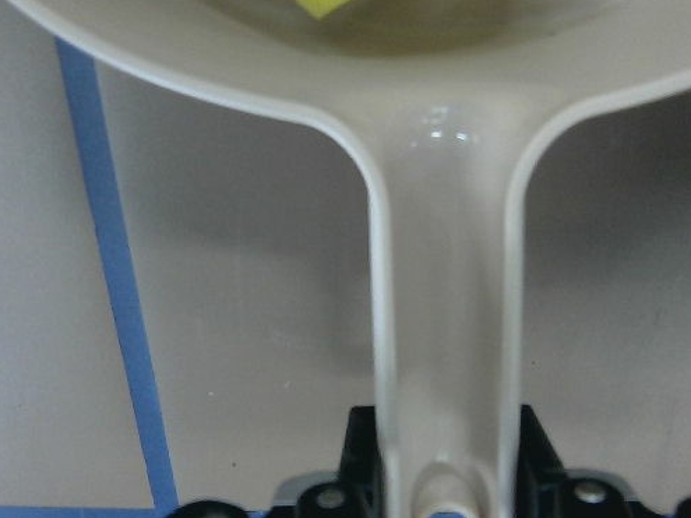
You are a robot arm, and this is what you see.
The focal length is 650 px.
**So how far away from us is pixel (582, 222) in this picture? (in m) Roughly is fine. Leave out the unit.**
0.20

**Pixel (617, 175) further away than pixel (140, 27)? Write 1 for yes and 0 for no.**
1

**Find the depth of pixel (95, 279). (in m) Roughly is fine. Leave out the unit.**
0.22

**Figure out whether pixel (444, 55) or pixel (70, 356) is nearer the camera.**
pixel (444, 55)

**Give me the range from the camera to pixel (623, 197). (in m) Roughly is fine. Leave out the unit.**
0.19

